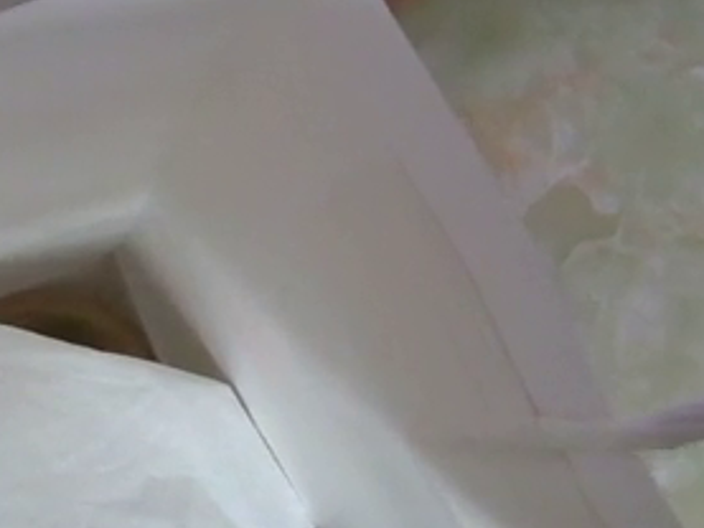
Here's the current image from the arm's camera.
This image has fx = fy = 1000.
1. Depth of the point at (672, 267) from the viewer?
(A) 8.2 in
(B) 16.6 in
B
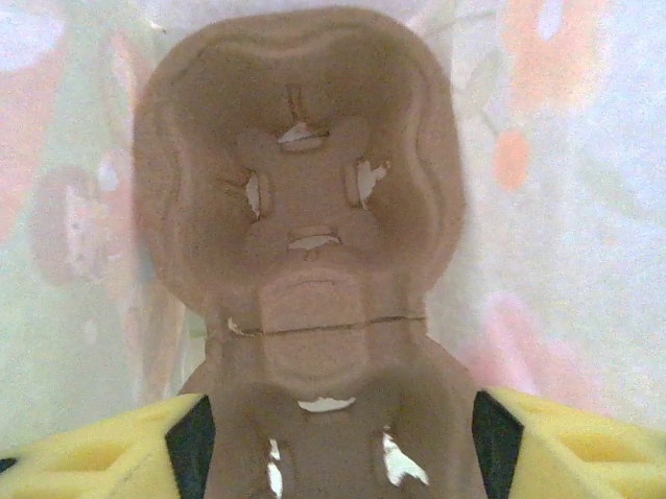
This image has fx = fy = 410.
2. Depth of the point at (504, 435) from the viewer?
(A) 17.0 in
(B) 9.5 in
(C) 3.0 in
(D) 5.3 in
C
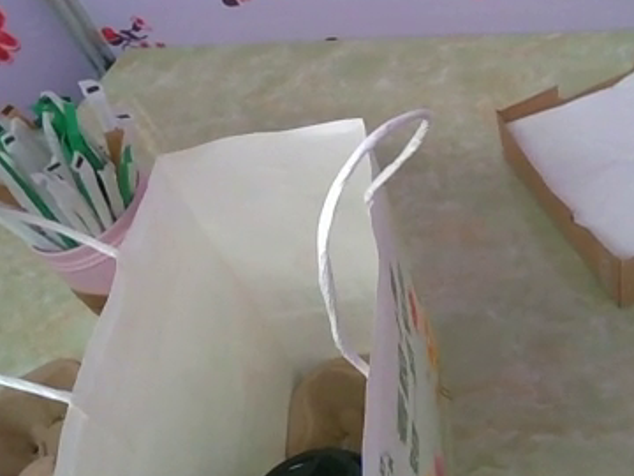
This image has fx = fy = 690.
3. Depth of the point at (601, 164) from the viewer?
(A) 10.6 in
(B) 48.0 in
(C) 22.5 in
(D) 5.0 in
C
